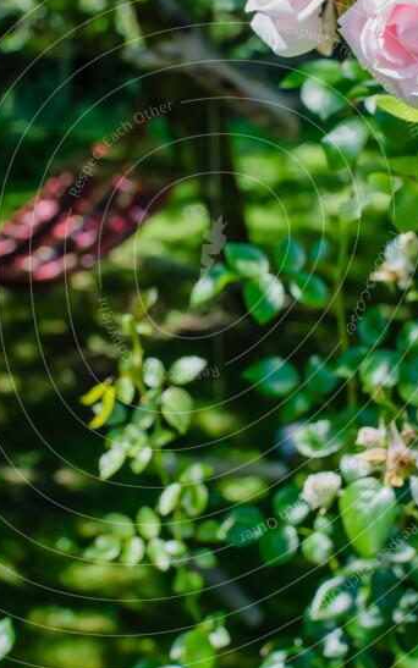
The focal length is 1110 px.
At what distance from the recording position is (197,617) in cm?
95

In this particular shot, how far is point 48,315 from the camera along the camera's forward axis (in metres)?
3.26

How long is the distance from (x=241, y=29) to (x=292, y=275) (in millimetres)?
2932

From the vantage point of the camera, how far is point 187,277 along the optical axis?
3.43m

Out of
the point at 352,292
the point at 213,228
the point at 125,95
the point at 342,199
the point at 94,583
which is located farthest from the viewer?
the point at 125,95

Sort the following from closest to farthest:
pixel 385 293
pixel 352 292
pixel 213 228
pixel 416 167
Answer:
pixel 416 167, pixel 213 228, pixel 385 293, pixel 352 292

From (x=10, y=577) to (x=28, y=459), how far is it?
1.50ft

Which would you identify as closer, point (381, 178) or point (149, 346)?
point (381, 178)

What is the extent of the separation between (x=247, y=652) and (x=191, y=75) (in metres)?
1.16

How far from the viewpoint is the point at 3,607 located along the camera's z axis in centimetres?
184

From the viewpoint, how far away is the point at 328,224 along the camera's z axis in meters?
3.52

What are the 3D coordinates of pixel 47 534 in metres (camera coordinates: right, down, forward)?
(-0.30, 0.37, 2.07)

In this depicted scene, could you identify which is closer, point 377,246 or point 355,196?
point 355,196

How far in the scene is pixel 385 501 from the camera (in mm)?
834

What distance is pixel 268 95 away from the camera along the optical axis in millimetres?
2312

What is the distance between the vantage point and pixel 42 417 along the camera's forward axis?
2.57m

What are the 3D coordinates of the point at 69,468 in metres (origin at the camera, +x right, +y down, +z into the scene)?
(-0.29, 0.28, 2.32)

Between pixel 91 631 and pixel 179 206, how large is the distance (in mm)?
2965

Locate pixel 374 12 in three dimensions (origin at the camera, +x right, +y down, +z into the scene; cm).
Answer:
(11, -21, 71)

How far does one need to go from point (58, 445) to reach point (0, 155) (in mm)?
3014

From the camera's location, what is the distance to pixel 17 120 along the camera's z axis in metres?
5.50

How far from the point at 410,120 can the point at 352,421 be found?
30 centimetres

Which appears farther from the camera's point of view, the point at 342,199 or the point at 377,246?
the point at 377,246
